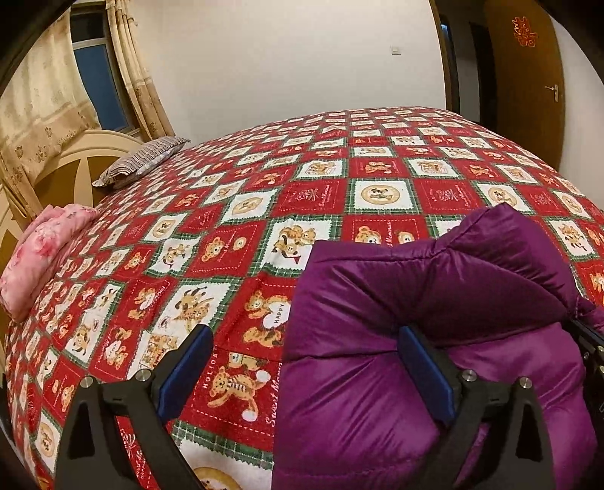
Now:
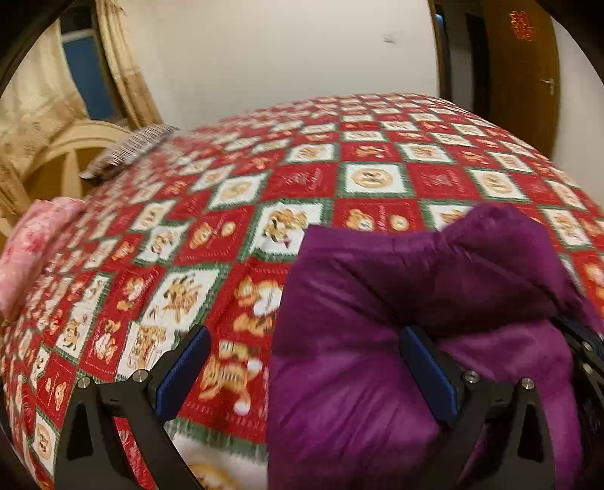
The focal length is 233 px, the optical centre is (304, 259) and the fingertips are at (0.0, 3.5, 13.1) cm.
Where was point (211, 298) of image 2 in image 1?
[222, 310]
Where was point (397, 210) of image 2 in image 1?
[404, 227]
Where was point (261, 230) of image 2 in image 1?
[272, 246]
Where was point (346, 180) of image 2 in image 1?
[355, 197]
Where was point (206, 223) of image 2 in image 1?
[217, 237]
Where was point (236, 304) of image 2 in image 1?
[246, 317]
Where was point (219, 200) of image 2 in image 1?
[231, 215]
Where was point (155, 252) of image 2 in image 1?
[167, 263]
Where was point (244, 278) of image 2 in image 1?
[255, 292]
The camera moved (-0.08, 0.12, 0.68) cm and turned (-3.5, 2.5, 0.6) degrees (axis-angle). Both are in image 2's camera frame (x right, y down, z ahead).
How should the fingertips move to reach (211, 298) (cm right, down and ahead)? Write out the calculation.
Same point in image 1: (222, 310)
Lens distortion: small
Corrected for the turn = (222, 310) rotated by (3.5, -2.5, -0.6) degrees = (212, 297)
Shift in x = 212 - 211 = 1 px, too small to triangulate
Depth by eye ≈ 19.2 cm
Right of the camera ≈ -8.2 cm
Down from the camera ≈ 3.5 cm
From the fingertips = (right, down, depth) - fingertips = (-8.2, 3.5, 19.2) - (0.0, 3.5, 13.1) = (-8.2, 0.0, 6.1) cm
Between the fingers? no
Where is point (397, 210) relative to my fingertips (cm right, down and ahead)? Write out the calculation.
Same point in image 1: (404, 227)
Lens distortion: small
Corrected for the turn = (404, 227) rotated by (3.5, -2.5, -0.6) degrees = (393, 212)
Shift in x = 393 - 397 = -4 px, too small to triangulate
Depth by eye ≈ 23.0 cm
Right of the camera ≈ 9.9 cm
Down from the camera ≈ -5.2 cm
From the fingertips = (right, down, depth) - fingertips = (9.9, -5.2, 23.0) - (0.0, 3.5, 13.1) = (9.9, -8.7, 9.9) cm
Between the fingers? no
